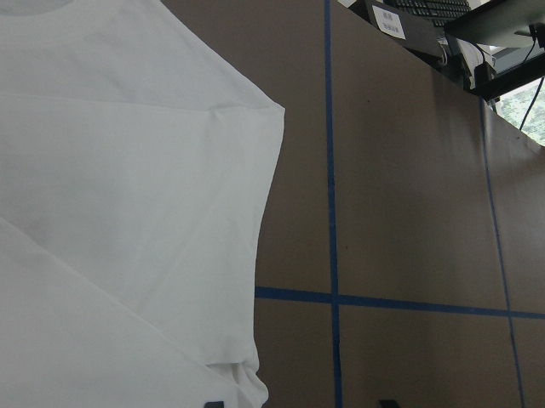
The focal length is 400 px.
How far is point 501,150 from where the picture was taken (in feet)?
2.562

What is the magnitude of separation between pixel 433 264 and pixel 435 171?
149 mm

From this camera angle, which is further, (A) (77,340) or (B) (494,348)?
(B) (494,348)

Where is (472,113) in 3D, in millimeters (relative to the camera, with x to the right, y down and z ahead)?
(371, -173, 736)

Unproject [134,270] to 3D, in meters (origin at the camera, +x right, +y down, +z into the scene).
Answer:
(-0.099, 0.046, 0.285)

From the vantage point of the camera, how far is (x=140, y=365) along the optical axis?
0.272 m

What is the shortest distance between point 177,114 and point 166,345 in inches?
7.40

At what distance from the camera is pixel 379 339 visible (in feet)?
1.423

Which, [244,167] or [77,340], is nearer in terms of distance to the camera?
[77,340]

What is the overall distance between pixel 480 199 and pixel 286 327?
47.6 cm

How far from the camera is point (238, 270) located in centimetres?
33.7

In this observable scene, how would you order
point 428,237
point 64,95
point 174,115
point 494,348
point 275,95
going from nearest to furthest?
point 64,95
point 174,115
point 275,95
point 428,237
point 494,348

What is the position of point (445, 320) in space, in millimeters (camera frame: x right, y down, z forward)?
(228, 151, 523)

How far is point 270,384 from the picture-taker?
13.28 inches

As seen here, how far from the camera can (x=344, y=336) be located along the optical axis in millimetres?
403

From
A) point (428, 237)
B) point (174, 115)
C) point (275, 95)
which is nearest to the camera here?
point (174, 115)

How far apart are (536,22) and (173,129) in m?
0.766

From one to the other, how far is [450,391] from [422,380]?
6.1 cm

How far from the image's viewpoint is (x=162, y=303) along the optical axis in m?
0.291

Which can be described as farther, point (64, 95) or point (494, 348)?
point (494, 348)

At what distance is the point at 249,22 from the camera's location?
1.395 ft

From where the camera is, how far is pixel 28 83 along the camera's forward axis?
0.898 ft

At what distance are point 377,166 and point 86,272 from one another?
1.209 ft
